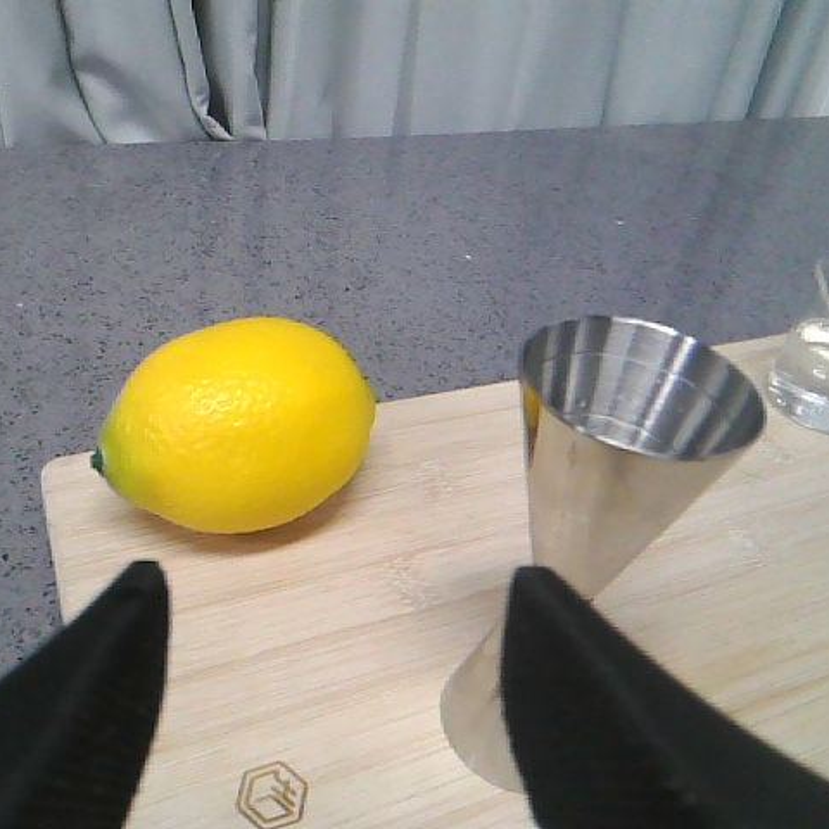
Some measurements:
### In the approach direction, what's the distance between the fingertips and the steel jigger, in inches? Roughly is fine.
Roughly 3 inches ahead of the tips.

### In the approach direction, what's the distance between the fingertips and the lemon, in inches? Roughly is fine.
Roughly 5 inches ahead of the tips.

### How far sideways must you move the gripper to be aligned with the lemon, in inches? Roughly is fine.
Probably 1 inch to the left.

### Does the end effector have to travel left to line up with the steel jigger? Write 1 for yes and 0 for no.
0

